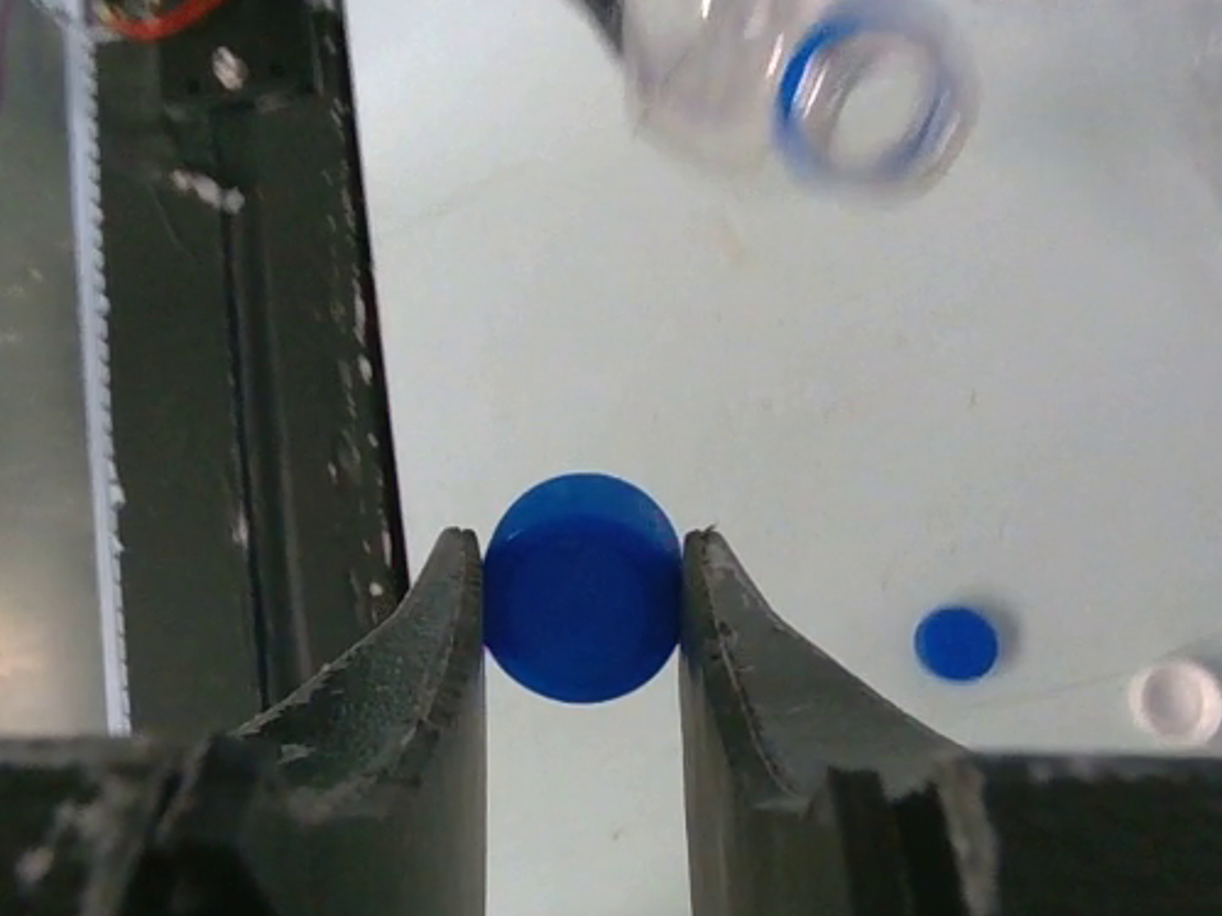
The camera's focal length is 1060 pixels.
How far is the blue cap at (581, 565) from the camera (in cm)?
13.9
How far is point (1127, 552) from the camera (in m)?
0.418
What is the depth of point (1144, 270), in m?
0.436
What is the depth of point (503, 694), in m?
0.434
